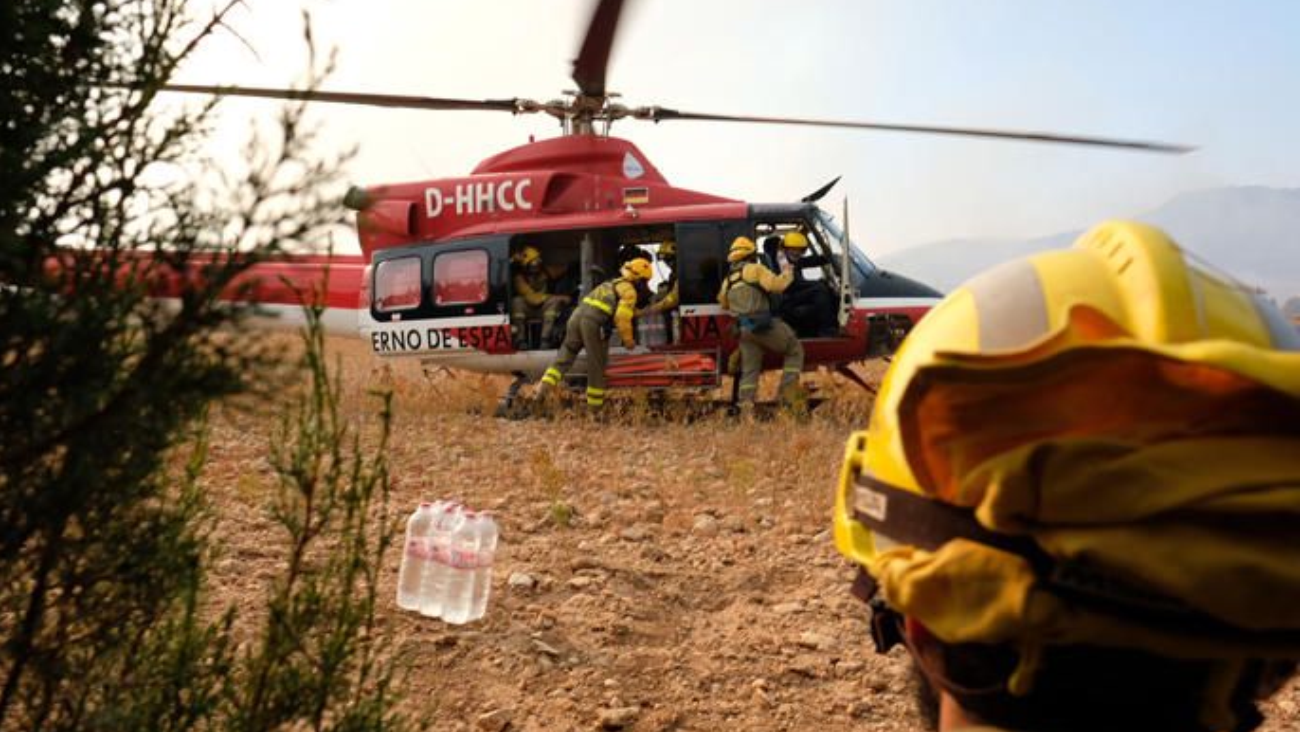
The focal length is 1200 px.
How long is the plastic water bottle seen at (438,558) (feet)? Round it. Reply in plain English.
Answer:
Around 1 foot long.
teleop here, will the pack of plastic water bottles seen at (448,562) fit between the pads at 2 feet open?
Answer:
yep
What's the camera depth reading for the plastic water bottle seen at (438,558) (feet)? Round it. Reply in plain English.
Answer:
Estimated at 10 feet.
